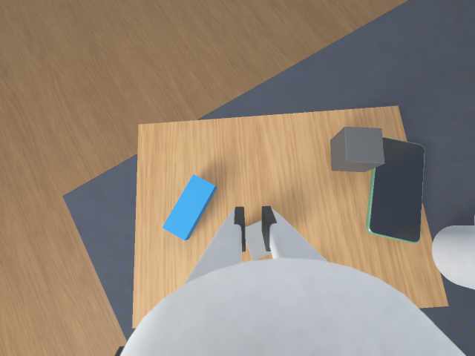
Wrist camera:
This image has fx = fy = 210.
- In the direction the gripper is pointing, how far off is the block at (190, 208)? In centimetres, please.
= 13.2
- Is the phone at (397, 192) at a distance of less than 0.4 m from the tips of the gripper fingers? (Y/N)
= Y
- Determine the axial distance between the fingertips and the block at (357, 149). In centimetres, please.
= 13.9
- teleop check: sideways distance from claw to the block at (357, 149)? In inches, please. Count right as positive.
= 5.7
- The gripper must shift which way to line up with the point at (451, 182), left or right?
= right
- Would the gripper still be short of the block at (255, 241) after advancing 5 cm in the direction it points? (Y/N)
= Y
